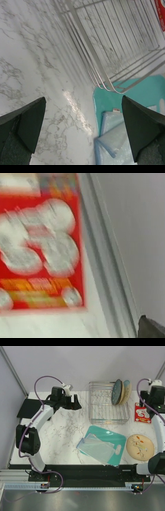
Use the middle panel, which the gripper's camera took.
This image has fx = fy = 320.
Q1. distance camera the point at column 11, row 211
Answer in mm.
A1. around 425 mm

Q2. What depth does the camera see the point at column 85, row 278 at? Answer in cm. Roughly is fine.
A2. around 45 cm

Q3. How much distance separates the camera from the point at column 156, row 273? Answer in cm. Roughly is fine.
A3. around 45 cm

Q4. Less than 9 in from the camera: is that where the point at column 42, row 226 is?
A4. nope

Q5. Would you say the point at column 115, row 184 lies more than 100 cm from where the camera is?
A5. nope

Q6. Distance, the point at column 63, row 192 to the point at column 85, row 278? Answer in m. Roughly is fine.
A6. around 0.12 m

